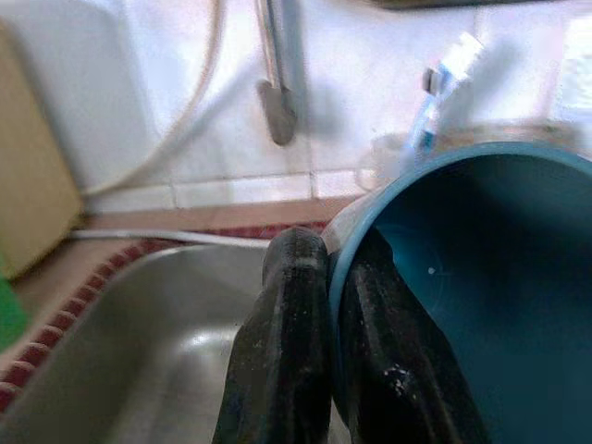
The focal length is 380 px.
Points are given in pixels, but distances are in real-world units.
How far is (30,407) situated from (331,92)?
16.29 inches

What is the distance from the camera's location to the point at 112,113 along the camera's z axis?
1.495ft

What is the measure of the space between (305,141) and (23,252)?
33.1 centimetres

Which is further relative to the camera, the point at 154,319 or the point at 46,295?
the point at 154,319

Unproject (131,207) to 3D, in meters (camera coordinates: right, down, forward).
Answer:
(-0.233, -0.017, 0.516)

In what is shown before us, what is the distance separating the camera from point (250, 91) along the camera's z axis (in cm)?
43.5

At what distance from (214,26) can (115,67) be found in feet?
0.551

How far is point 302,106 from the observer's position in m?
0.442

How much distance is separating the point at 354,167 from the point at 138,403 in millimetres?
374

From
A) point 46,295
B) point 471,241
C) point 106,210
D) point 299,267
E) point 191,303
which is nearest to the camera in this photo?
point 299,267

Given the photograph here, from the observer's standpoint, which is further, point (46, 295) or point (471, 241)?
point (46, 295)

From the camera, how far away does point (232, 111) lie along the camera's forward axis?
0.448 m

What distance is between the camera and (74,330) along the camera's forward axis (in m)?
0.343

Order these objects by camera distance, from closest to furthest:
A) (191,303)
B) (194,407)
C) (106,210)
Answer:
(194,407) < (191,303) < (106,210)

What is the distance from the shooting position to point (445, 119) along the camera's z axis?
0.439 m

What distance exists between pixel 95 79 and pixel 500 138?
0.463 metres

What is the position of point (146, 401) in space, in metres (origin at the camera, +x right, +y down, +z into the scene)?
(-0.171, 0.205, 0.413)

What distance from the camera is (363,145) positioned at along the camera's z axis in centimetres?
46.1

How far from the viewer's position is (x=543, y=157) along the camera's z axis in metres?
0.069

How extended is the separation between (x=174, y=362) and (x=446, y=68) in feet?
1.473

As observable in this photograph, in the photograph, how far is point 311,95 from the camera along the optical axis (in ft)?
1.429

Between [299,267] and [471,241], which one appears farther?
[471,241]

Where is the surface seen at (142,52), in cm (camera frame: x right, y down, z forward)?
(-17.9, -19.3, 42.2)
